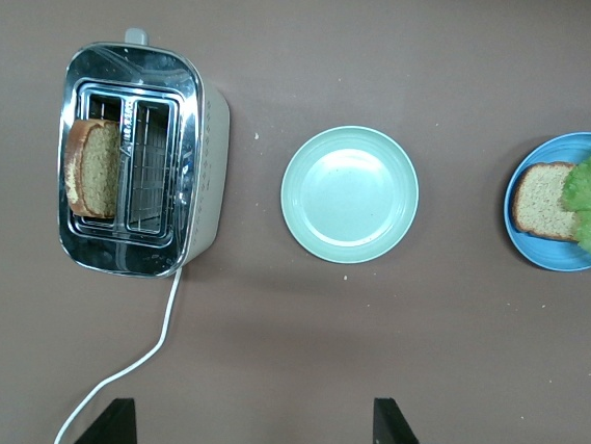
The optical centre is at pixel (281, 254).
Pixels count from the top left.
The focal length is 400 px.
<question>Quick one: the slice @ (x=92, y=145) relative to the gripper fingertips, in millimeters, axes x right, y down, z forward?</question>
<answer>(-182, -173, 244)</answer>
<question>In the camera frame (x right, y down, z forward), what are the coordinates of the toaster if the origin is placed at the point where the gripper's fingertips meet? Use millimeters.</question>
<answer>(-106, -209, 256)</answer>
